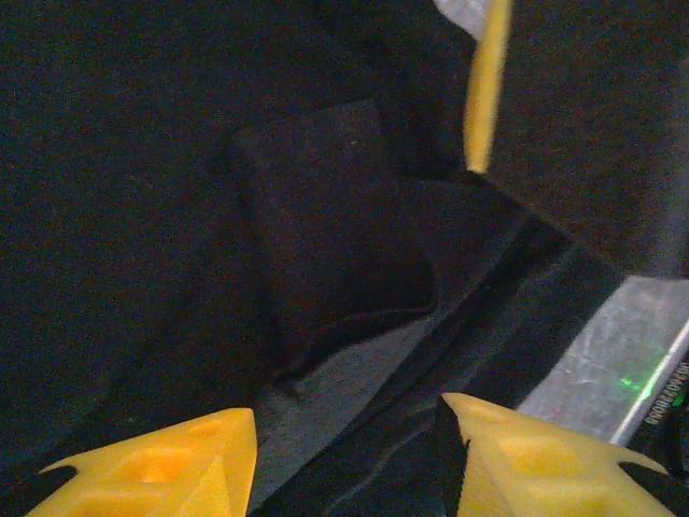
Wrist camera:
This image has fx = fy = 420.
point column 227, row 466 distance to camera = 7.4 centimetres
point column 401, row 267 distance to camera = 18.9 centimetres
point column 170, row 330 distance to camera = 17.0 centimetres
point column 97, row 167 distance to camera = 16.0 centimetres
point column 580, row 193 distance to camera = 6.6 centimetres
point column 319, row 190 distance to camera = 18.3 centimetres
